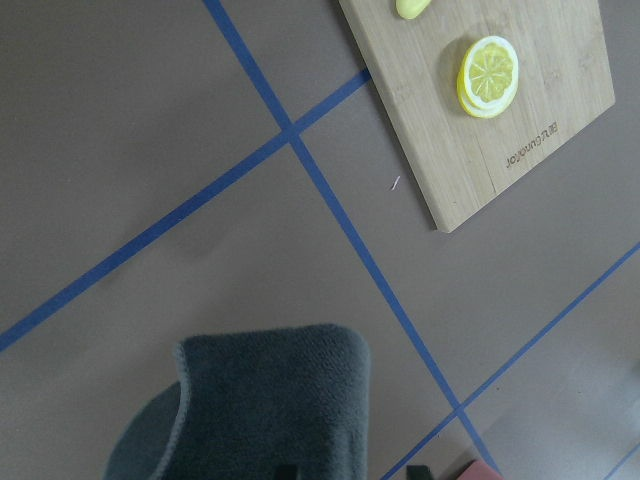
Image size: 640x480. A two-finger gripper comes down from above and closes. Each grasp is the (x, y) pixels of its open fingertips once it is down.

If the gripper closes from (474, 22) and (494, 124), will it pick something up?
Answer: Yes

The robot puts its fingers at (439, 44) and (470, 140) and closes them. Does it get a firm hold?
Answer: No

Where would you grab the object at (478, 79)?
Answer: [[474, 128], [484, 23]]

